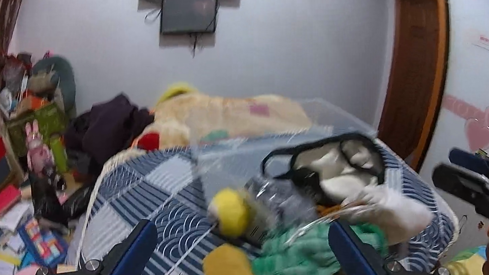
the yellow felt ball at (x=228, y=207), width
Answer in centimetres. Probably around 3.3 centimetres.
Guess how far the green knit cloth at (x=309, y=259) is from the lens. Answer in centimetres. It's about 14.3 centimetres away.
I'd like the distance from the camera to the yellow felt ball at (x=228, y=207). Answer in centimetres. Approximately 19.5 centimetres.
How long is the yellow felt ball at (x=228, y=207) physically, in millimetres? Probably 48 millimetres.
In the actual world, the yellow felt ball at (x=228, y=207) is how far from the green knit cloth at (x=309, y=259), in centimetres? 8.9 centimetres or so.
